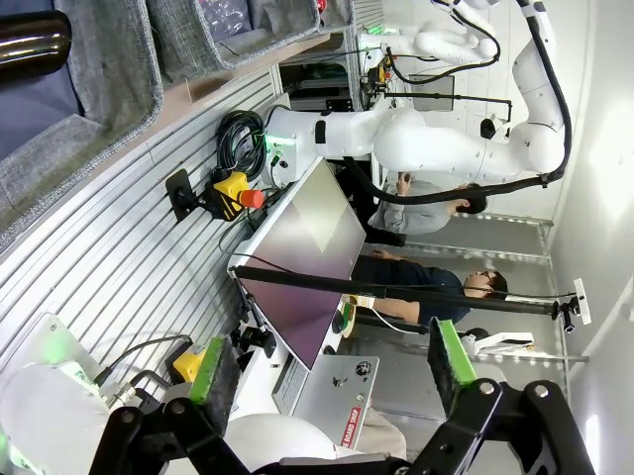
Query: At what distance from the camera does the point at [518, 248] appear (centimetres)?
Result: About 339.1 cm.
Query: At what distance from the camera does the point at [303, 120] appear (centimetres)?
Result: About 84.2 cm.
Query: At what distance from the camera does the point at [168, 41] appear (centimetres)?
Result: About 29.5 cm.
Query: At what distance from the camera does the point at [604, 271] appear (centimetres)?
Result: About 216.7 cm.
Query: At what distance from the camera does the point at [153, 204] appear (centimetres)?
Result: About 56.6 cm.
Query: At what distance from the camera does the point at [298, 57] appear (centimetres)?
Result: About 178.5 cm.
